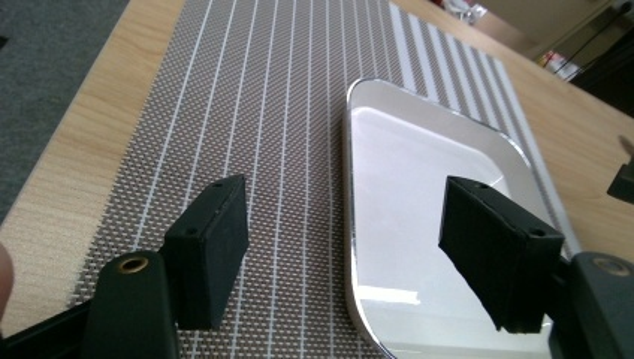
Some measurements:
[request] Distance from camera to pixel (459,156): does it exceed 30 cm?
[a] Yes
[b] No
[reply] [b]
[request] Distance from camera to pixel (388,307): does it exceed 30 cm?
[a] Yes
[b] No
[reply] [b]
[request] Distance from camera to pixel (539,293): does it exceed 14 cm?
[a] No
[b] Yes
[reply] [a]
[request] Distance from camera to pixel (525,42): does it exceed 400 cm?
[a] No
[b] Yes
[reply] [a]
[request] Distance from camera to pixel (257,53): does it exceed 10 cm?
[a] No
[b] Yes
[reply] [b]
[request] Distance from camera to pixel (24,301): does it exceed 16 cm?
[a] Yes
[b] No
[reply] [b]
